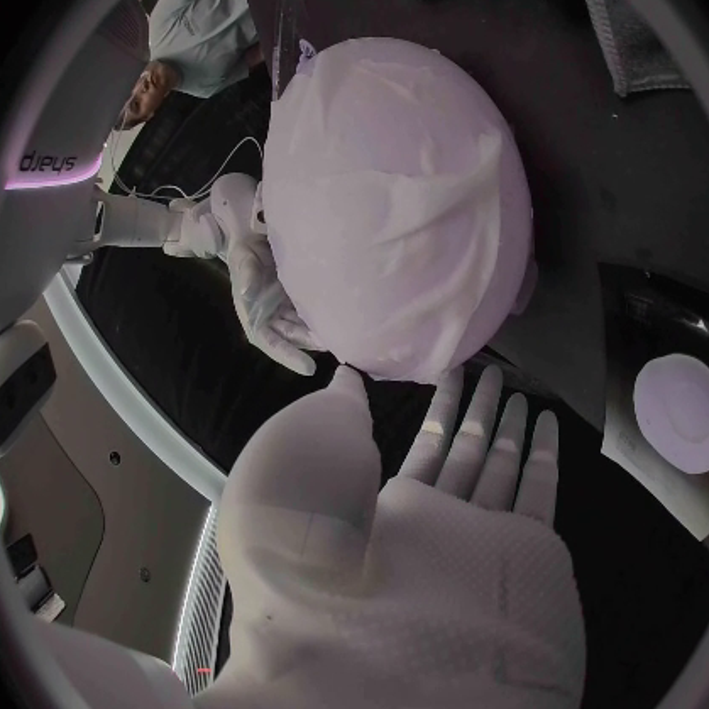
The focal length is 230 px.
### Measure the straight-line distance from point x=442, y=356 to the balloon located at x=400, y=205.
My estimate is 58 millimetres.

### Tell me how much more distant point x=442, y=356 is than the balloon located at x=400, y=205.
Just about 30 millimetres.

### Point x=198, y=472 and point x=349, y=329: distance?
I get 1556 millimetres.

